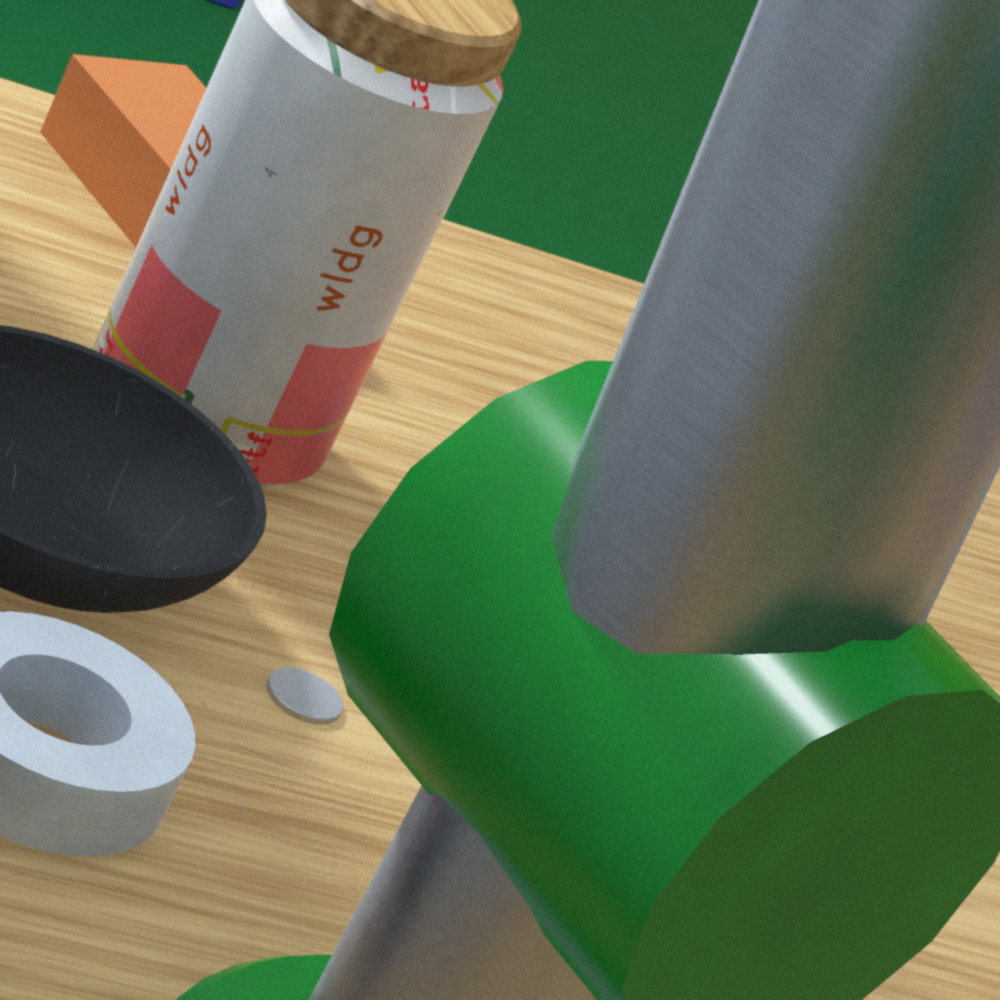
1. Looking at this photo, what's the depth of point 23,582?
88.0 centimetres
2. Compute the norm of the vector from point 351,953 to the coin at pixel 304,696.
21.4 centimetres
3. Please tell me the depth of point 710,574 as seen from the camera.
63.7 centimetres
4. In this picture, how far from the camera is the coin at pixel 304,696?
92.4 centimetres
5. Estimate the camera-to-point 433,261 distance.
116.8 centimetres
